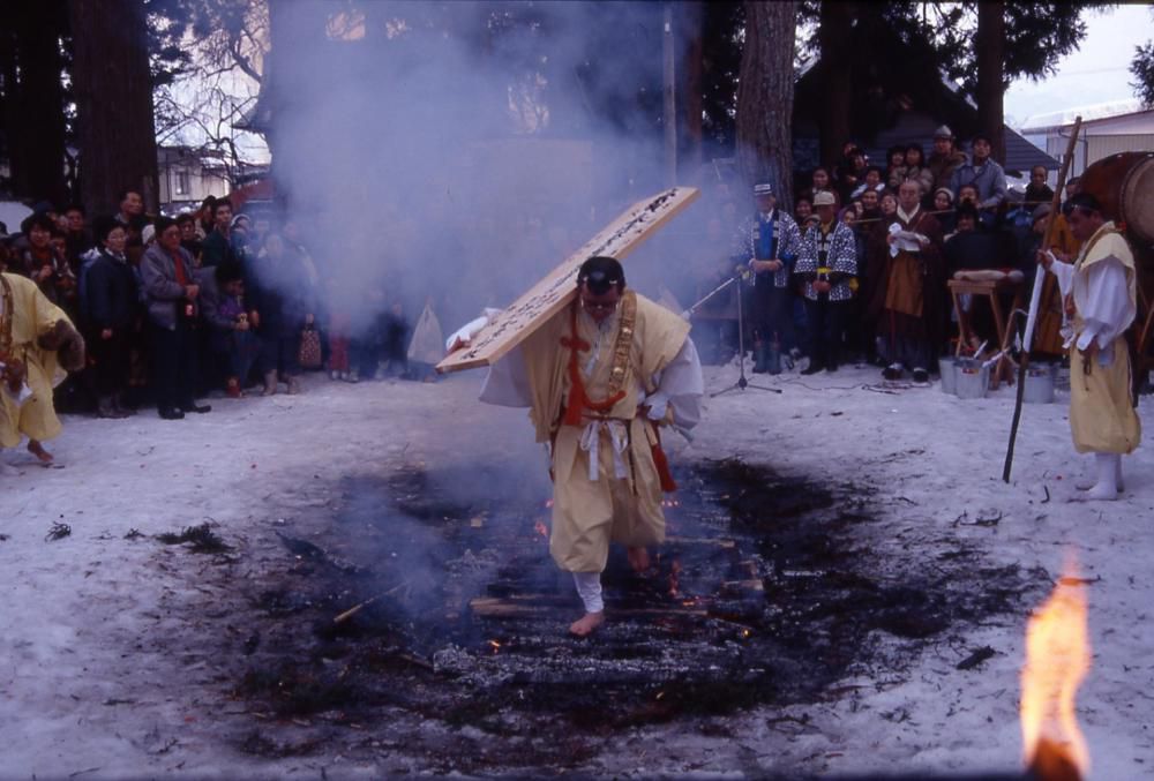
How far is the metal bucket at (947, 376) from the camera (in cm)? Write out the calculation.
Edge pixels: (947, 356), (948, 394)
Actual span ~ 31.4 cm
Span in pixels = sqrt((948 - 947)**2 + (394 - 356)**2) = 38 px
Focal length ~ 1130 px
Distance from the camera = focal length * actual span / span in pixels = 1130 * 31.4 / 38 = 933.7 cm
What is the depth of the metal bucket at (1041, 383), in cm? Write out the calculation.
Edge pixels: (1039, 363), (1039, 404)
Actual span ~ 32.3 cm
Span in pixels = 404 - 363 = 41 px
Distance from the camera = focal length * actual span / span in pixels = 1130 * 32.3 / 41 = 890.2 cm
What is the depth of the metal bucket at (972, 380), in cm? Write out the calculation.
Edge pixels: (972, 358), (972, 398)
Actual span ~ 33.4 cm
Span in pixels = 398 - 358 = 40 px
Distance from the camera = focal length * actual span / span in pixels = 1130 * 33.4 / 40 = 943.5 cm
